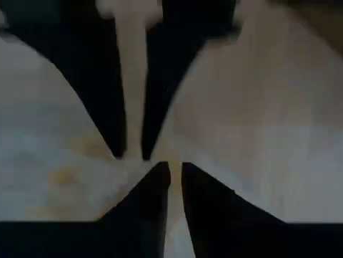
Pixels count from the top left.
Report the depth value at the spot at (317, 180). Roughly is fine.
Answer: 290 mm.
How much distance separates the camera from the spot at (286, 208)? Roughly is fine.
Answer: 280 mm.
Which of these two is further from the camera: the spot at (37, 67), the spot at (326, 217)?
Answer: The spot at (326, 217).
What depth does the camera see the spot at (204, 143) at? Roughly is fine.
Answer: 258 mm.
